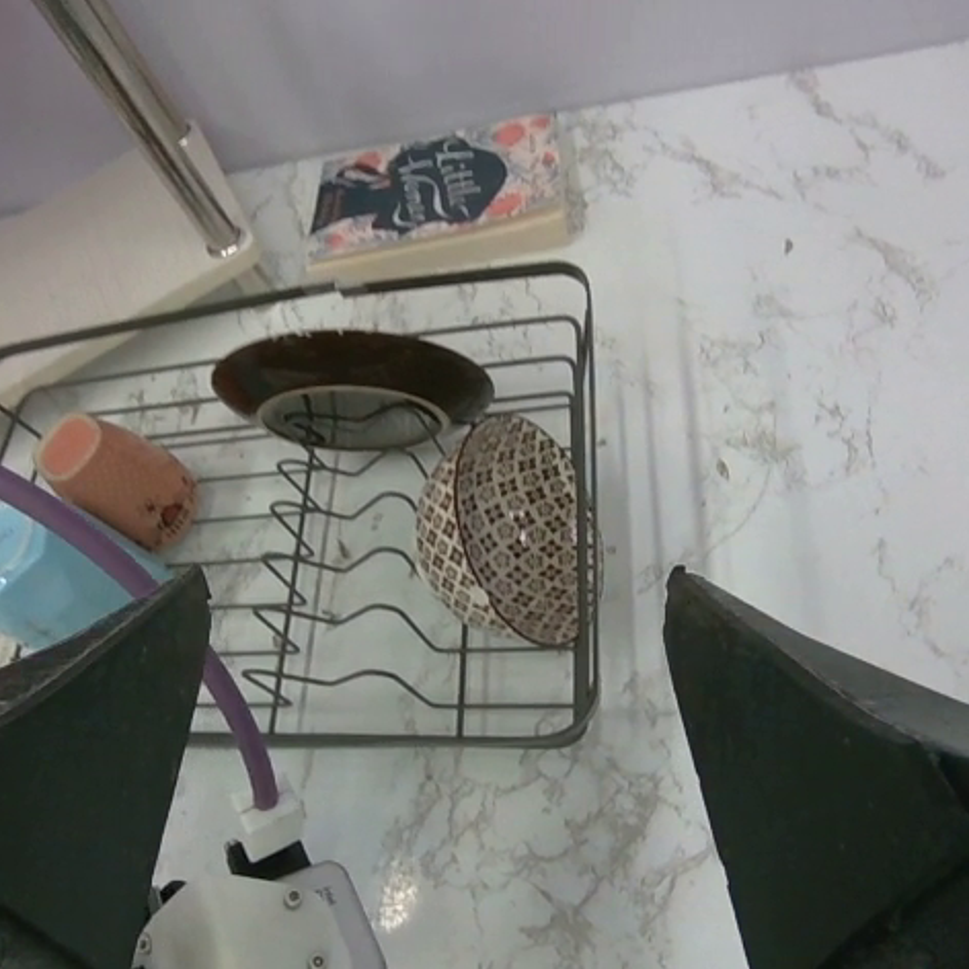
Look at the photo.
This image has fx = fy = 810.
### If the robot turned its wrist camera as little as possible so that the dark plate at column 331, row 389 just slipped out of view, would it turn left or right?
right

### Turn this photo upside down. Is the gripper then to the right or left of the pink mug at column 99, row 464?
left

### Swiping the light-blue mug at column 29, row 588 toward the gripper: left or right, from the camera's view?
right

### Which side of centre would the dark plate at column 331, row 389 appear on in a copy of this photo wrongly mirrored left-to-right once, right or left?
right

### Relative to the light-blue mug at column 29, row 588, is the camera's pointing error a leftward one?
no

